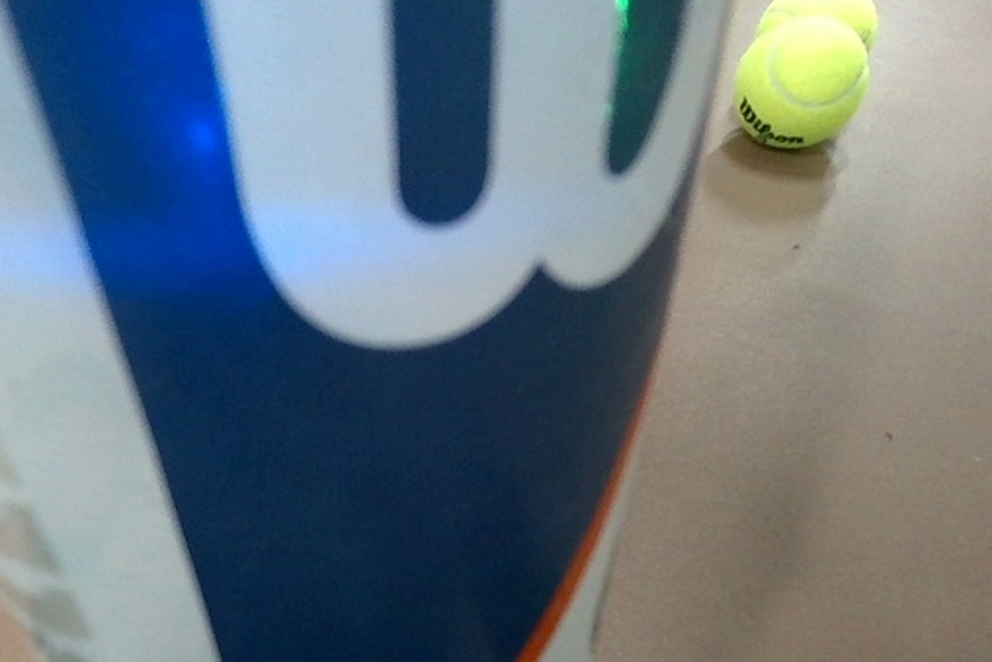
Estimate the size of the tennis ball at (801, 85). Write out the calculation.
Real size ≈ 6.5 cm
Endpoints: (801, 18), (801, 147)
Size in pixels = 147 − 18 = 129 px
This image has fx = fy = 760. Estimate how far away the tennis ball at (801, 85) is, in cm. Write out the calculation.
Depth = focal length × real size ÷ size in pixels = 760 × 6.5 ÷ 129 = 38.3 cm
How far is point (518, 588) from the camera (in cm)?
6.6
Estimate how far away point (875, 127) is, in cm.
45.2
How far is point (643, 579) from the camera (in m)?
0.225
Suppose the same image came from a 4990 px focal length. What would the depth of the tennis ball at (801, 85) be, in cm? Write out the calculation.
Depth = focal length × real size ÷ size in pixels = 4990 × 6.5 ÷ 129 = 251.4 cm
